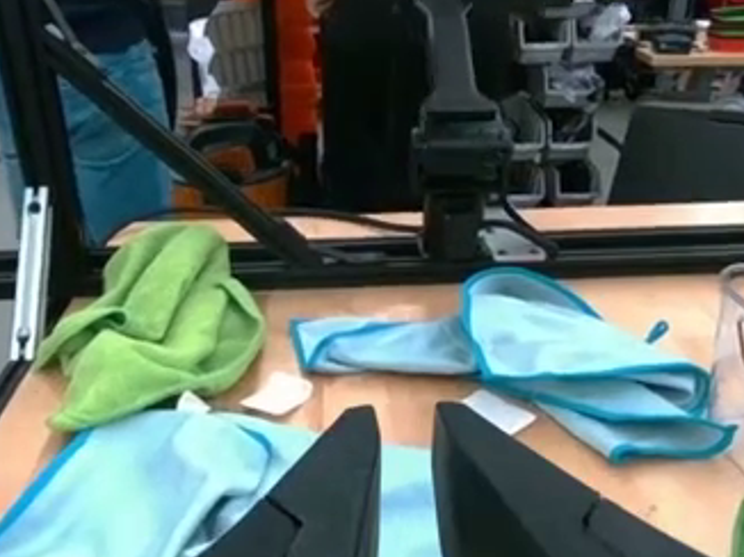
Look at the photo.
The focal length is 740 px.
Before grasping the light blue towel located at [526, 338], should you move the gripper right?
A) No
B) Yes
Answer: B
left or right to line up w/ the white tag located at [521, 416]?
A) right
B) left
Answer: A
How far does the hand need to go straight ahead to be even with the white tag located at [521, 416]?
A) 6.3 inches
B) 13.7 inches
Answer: B
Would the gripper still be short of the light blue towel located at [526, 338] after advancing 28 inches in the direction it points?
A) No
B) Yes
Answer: A
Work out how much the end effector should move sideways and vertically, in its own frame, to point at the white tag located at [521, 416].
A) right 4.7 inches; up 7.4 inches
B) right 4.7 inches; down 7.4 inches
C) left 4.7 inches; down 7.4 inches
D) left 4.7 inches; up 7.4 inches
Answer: B
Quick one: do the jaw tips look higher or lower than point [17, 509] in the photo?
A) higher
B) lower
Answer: A
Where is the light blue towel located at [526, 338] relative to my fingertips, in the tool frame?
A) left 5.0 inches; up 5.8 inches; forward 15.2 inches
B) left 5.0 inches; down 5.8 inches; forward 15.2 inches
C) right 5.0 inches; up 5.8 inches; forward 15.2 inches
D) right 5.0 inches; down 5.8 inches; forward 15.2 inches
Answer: D
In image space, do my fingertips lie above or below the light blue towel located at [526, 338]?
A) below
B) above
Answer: A
